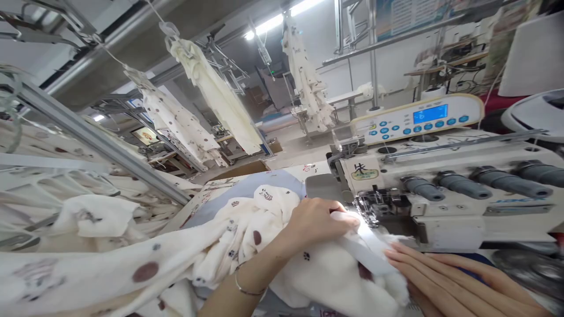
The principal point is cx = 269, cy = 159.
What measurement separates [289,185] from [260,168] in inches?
30.73

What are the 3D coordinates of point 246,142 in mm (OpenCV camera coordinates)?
(-196, -187, 1161)

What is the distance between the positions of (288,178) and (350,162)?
17.64 inches

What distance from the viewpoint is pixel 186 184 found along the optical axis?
0.900 metres

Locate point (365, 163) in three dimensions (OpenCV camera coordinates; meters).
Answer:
(0.135, 0.008, 0.196)

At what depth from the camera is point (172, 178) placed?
84.3cm

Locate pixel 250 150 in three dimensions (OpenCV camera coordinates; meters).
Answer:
(-0.174, -0.094, 1.211)

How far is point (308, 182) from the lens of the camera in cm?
38.1

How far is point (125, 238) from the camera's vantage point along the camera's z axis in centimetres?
31.3

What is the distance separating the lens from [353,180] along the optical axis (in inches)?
8.19

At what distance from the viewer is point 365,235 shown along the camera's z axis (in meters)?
0.204

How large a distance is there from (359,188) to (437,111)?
202mm

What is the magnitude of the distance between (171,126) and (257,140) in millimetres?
766

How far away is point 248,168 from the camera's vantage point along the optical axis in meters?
1.336

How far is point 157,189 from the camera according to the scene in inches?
31.13

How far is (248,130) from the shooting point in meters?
1.122

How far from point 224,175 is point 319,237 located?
4.214 ft
